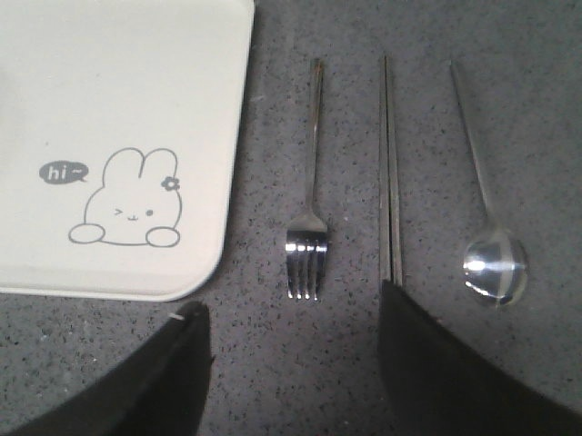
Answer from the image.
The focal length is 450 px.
1. Which sits in front relative to the camera, the surface at column 465, row 367 or the surface at column 75, row 16? Reply in plain English.
Between the surface at column 75, row 16 and the surface at column 465, row 367, the nearer to the camera turns out to be the surface at column 465, row 367.
2. Is the gap between the camera and the surface at column 494, row 19 smaller than 20 centimeters?
no
3. how far away is the surface at column 327, row 18 from the camera in this shot
Report lengths in centimeters. Reply in plain English.
The distance from the camera to the surface at column 327, row 18 comes out to 35.8 centimeters.
